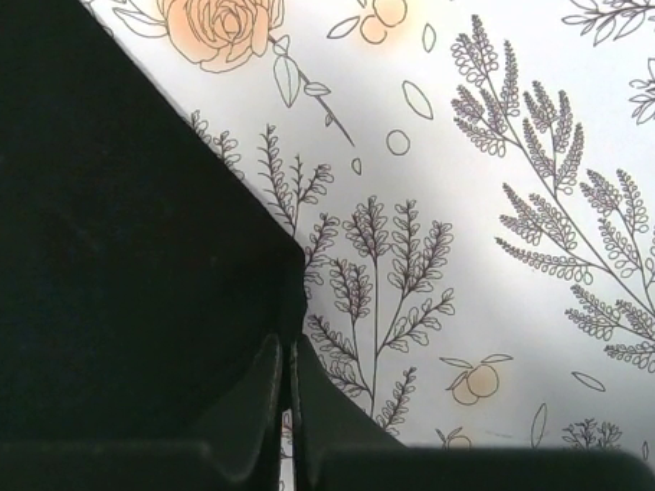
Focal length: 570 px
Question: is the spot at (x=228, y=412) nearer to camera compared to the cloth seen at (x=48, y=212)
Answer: Yes

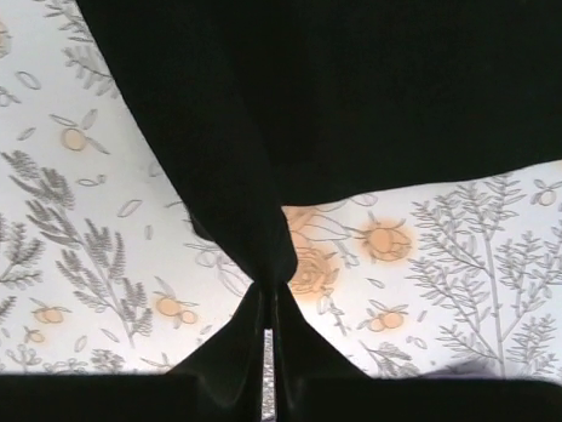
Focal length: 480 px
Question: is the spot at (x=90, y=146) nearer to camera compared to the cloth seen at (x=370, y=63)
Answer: No

